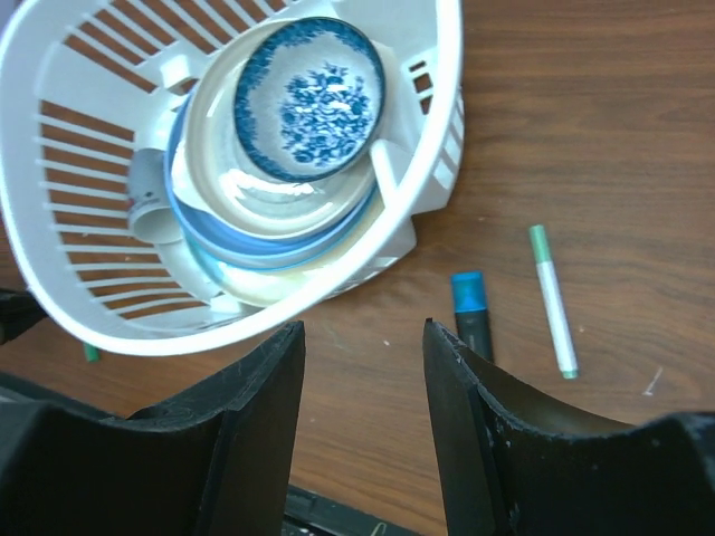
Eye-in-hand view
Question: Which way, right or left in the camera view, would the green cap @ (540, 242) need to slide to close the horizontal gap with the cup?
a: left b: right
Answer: a: left

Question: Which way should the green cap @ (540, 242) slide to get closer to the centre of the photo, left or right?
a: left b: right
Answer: a: left

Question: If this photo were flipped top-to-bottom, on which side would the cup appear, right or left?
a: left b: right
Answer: a: left

